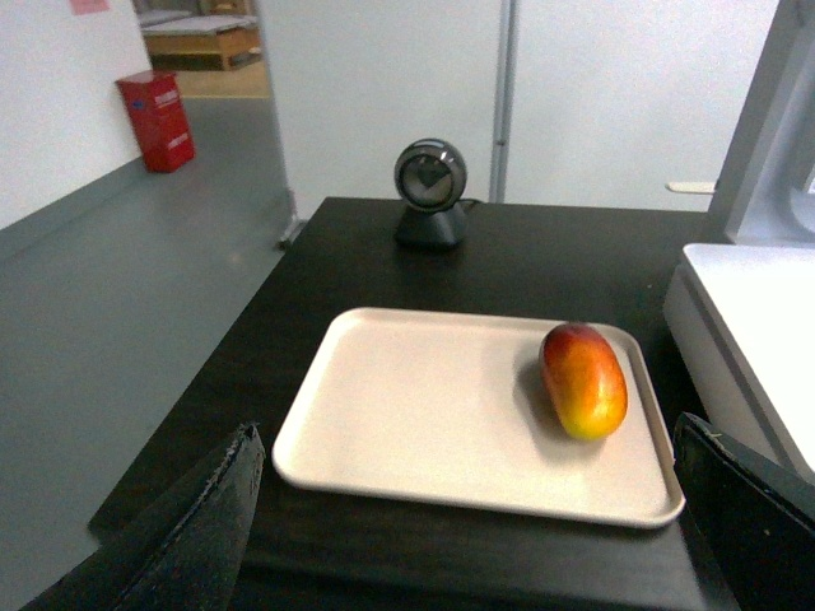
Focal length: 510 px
<question>Tell me the width of the mango at (583, 379) in the real world.</question>
<answer>2.4 inches</answer>
<question>how big is the mango at (583, 379) lengthwise</question>
<answer>4.0 inches</answer>
<question>How much distance separates the camera from the mango at (583, 379)?</question>
<answer>15.2 inches</answer>
